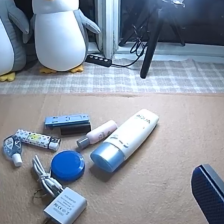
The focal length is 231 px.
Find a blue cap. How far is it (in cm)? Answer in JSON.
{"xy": [68, 165], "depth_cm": 32.5}
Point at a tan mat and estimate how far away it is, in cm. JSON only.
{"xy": [205, 137], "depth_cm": 37.1}
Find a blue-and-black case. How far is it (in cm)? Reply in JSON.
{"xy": [68, 121], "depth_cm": 39.1}
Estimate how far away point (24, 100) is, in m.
0.465
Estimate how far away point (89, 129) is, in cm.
38.9
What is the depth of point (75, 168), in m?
0.321
